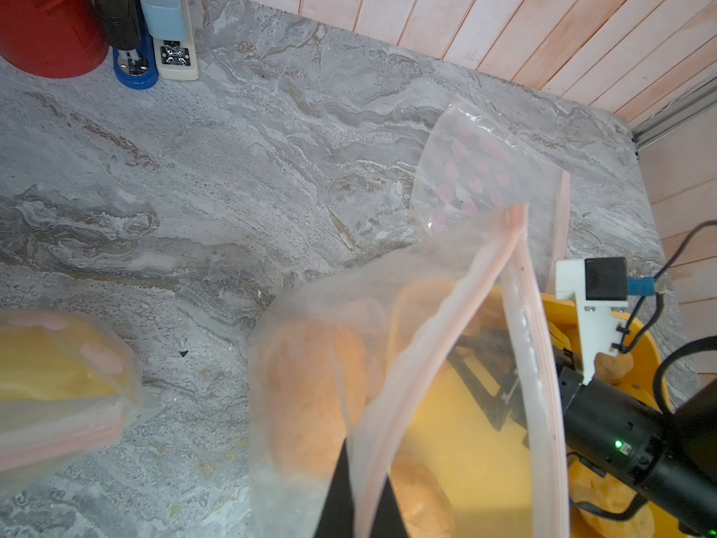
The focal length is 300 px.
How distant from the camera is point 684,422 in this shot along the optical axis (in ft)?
0.609

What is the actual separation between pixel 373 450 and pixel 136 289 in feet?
0.898

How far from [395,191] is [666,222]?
575 millimetres

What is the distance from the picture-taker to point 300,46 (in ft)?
1.266

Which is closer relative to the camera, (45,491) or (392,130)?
(45,491)

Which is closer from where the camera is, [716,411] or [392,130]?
[716,411]

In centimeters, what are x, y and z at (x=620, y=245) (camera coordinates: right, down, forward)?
(42.4, -3.6, 48.4)

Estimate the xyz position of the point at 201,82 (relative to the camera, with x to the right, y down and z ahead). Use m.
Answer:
(-0.171, -0.190, 0.332)

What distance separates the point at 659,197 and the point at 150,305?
33.20 inches

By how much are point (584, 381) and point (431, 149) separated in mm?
304

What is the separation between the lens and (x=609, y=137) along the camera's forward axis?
55.0 centimetres

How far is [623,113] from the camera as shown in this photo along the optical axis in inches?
22.90

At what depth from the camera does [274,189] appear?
0.326m

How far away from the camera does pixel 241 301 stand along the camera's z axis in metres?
0.288

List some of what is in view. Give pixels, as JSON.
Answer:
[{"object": "zipper bag", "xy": [403, 326]}]

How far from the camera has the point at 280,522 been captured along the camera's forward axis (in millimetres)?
244

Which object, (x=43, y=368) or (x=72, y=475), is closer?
(x=43, y=368)

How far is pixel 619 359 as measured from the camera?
1.104 feet
